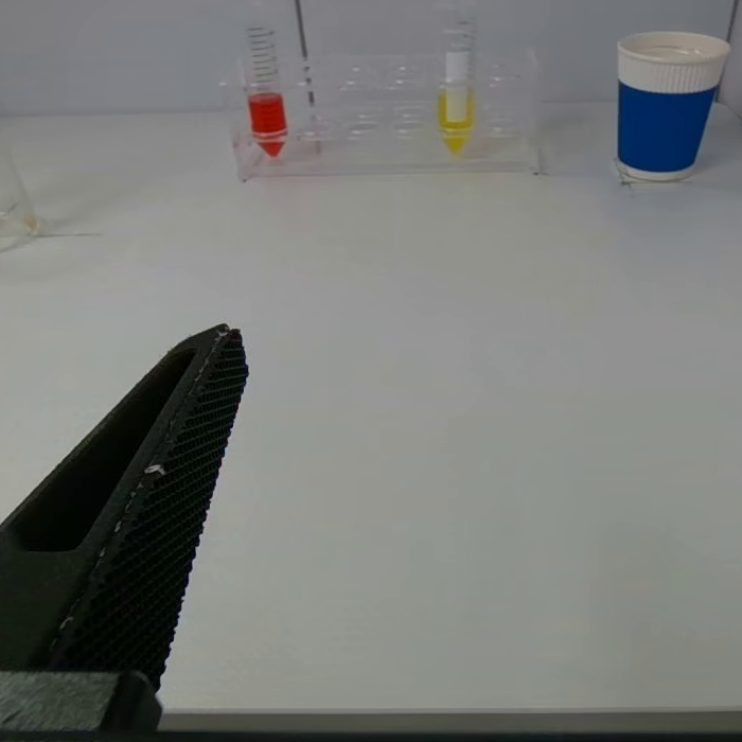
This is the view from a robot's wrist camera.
<question>Estimate the physical length of the blue paper cup from the picture.</question>
<answer>108 millimeters.</answer>
<question>Determine the physical width of the blue paper cup.</question>
<answer>62 millimeters.</answer>
<question>How far into the scene is the blue paper cup, counting from the camera?</question>
<answer>457 millimeters.</answer>
